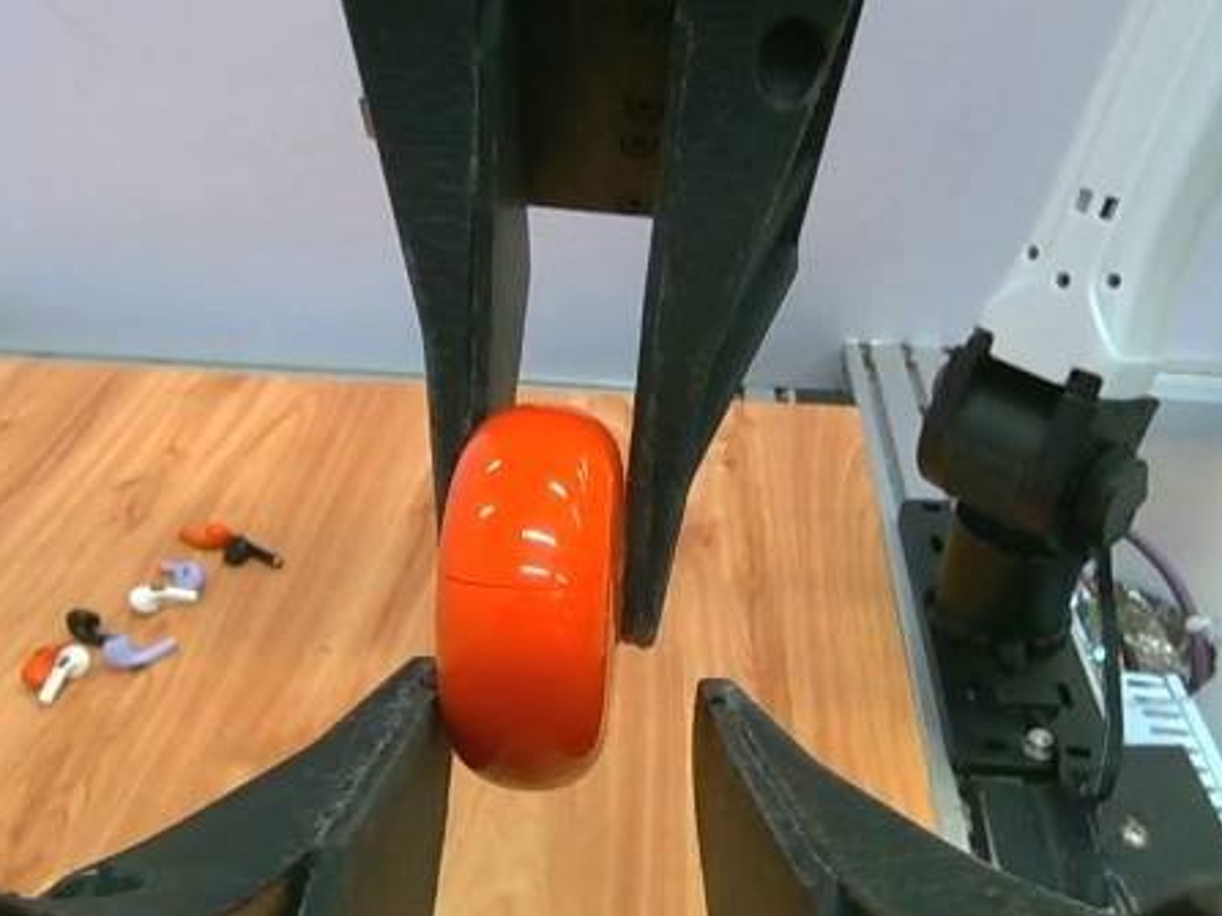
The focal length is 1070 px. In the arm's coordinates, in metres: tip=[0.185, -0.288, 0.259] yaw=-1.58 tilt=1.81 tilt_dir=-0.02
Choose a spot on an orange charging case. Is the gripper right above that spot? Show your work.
Orange charging case: pixel (528, 589)
Where the gripper would land: (566, 689)
Gap right in the picture ≈ -0.003 m
Gap up in the picture ≈ -0.017 m (measured in the arm's xy plane; from this camera angle, the point appears above the landing spot)
Picture right, in the arm's axes = (cos(yaw), sin(yaw)) = (cos(-1.58), sin(-1.58)) = (-0.009, -1.000)
Picture up, in the arm's axes = (-sin(yaw), cos(yaw)) = (1.000, -0.009)
Move = gap right × picture right + gap up × picture up = -0.003 × (-0.009, -1.000) + (-0.017) × (1.000, -0.009) = (-0.017, 0.003) m
New position = tip + move = (0.185, -0.288) + (-0.017, 0.003) = (0.168, -0.285) m
Distance to move = √((-0.017)² + 0.003²) = 0.017 m
Lined up (within 0.02 m)? 0.017 < 0.02, so yes
